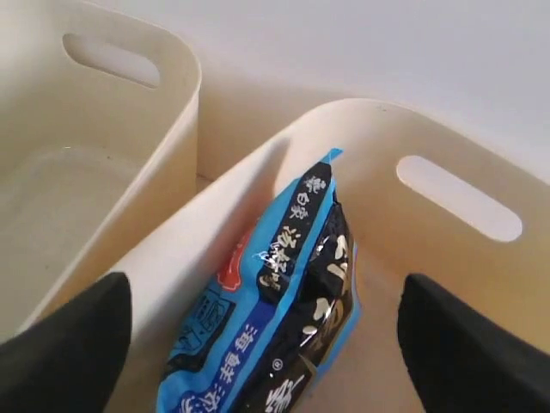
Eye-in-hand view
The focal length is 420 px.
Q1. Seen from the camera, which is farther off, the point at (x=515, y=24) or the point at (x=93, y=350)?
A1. The point at (x=515, y=24)

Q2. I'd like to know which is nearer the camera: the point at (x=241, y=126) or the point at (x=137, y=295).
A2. The point at (x=137, y=295)

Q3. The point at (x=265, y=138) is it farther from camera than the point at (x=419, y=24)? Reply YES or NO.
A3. YES

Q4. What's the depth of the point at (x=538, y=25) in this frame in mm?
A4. 189mm

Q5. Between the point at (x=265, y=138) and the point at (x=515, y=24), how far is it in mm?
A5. 175mm

